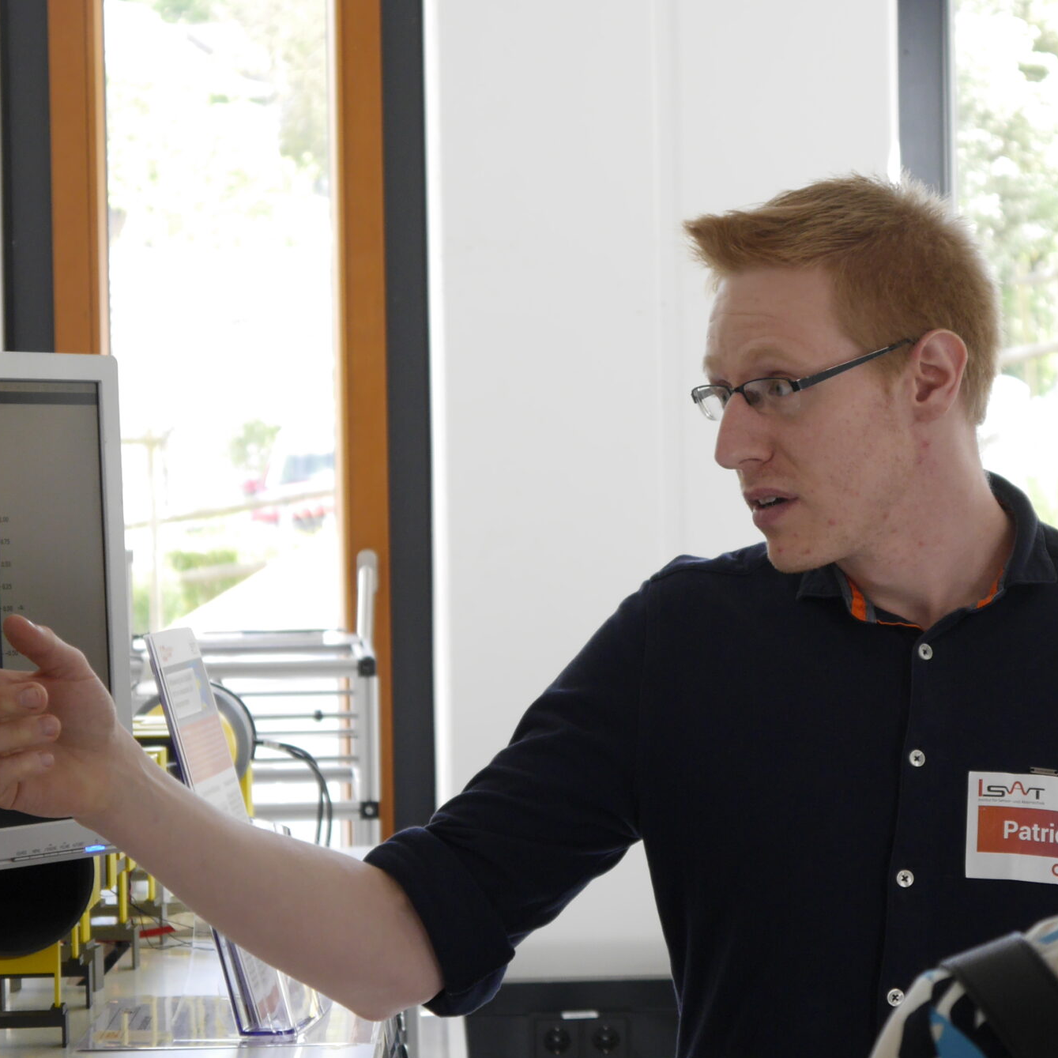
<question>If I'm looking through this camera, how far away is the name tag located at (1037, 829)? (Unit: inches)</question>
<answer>64.5 inches or so.</answer>
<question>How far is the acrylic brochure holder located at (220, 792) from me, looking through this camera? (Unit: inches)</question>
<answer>About 70.2 inches.</answer>
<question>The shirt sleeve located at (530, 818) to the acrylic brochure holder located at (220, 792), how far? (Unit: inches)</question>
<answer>approx 9.4 inches</answer>
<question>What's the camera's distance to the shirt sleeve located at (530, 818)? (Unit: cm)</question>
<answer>167.7 centimeters from the camera.</answer>
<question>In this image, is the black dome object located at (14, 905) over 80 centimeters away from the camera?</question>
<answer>yes</answer>
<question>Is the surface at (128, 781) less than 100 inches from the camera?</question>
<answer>yes</answer>
